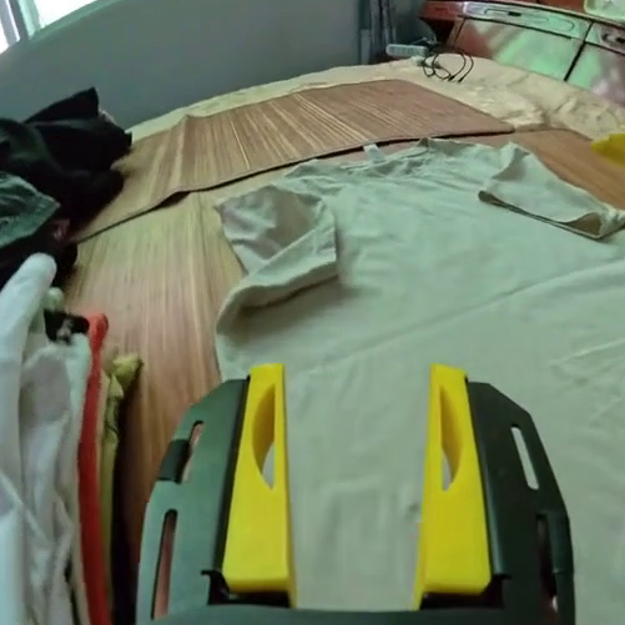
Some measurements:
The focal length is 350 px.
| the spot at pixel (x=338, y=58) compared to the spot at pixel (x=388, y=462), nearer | the spot at pixel (x=388, y=462) |
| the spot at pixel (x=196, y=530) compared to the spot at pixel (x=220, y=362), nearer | the spot at pixel (x=196, y=530) |
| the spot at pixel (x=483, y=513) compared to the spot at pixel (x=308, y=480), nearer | the spot at pixel (x=483, y=513) |
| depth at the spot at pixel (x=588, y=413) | 246 millimetres |
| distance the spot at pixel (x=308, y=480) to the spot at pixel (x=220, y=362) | 158 millimetres |
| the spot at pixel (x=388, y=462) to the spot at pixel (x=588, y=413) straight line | 192 millimetres |
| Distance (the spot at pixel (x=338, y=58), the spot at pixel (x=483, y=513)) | 2496 millimetres |
